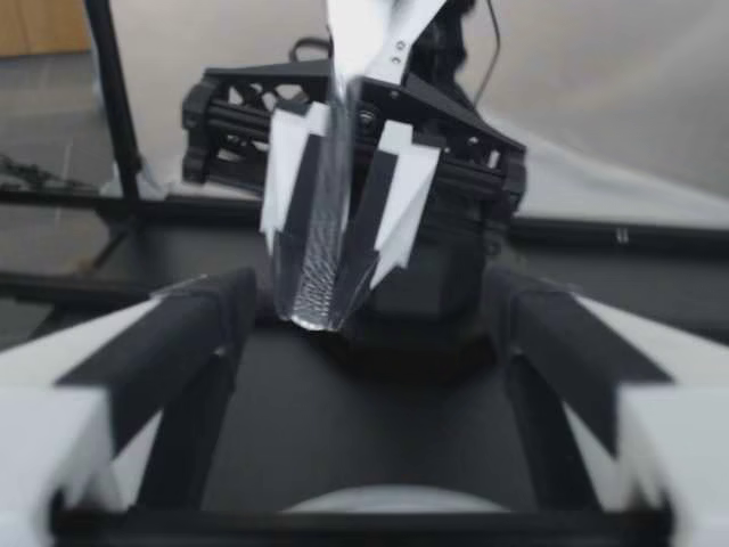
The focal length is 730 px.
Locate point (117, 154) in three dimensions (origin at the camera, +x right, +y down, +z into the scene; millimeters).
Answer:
(-258, -137, 771)

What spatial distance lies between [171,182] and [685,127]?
0.59 m

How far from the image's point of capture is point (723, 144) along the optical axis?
823 mm

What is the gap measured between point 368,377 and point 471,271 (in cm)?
12.3

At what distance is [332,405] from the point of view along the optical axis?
55.6cm

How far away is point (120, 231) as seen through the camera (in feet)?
2.55

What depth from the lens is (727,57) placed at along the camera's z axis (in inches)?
30.59

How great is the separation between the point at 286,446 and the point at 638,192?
55.4 centimetres

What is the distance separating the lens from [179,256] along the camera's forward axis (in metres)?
0.73

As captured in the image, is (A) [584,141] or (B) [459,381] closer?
(B) [459,381]

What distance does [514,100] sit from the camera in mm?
909

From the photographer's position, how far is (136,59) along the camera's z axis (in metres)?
0.74

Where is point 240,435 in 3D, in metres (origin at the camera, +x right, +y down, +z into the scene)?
(-0.088, 0.111, 0.531)

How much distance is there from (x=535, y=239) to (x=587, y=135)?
0.713 feet

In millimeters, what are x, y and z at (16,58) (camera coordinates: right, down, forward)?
(-1651, -1079, 3473)

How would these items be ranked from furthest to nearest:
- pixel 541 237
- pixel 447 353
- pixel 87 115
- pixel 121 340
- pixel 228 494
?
pixel 87 115
pixel 541 237
pixel 447 353
pixel 228 494
pixel 121 340

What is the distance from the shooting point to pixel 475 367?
591 mm

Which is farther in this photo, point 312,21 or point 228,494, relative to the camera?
point 312,21

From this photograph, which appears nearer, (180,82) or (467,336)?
(467,336)

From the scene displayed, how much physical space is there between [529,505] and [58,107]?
296.6 cm

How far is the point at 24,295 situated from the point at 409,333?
359 millimetres

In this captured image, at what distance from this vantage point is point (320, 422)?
0.54m

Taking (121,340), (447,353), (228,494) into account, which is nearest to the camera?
(121,340)
